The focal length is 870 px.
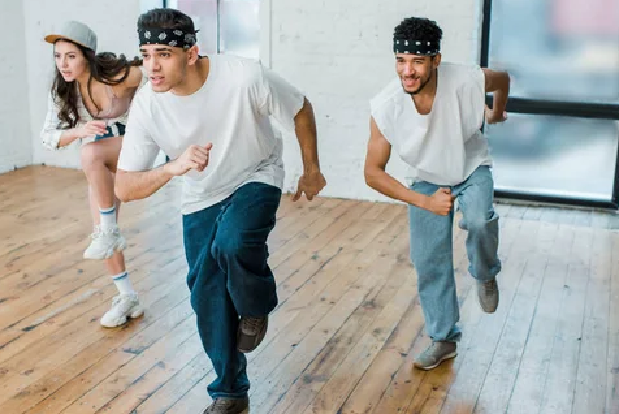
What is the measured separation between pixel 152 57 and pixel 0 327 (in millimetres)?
1704

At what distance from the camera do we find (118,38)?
662cm

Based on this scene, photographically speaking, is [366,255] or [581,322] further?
[366,255]

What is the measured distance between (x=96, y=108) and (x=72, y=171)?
3.13 meters

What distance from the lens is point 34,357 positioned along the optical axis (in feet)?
11.8

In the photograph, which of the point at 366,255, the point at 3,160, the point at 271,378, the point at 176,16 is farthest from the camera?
the point at 3,160

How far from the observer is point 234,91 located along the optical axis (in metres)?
2.92

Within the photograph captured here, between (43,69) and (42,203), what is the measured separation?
142cm

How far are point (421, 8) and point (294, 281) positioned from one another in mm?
2267

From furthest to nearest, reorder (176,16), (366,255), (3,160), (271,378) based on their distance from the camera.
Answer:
(3,160) → (366,255) → (271,378) → (176,16)

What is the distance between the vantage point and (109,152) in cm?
382

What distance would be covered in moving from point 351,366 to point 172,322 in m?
0.91

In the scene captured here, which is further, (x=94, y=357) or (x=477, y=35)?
(x=477, y=35)

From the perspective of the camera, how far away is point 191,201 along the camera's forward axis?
3.07m

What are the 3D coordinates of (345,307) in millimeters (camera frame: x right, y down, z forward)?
(171, 483, 4196)

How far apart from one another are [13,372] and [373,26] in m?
3.48

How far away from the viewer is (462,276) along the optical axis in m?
4.65

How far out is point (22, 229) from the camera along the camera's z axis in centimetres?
536

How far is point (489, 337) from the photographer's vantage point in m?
3.86

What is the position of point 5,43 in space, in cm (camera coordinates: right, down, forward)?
(-236, -127, 671)

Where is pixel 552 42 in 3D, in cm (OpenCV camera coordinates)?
(165, -112, 595)

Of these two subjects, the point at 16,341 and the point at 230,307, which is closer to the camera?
the point at 230,307

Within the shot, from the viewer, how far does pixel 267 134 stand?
3047mm
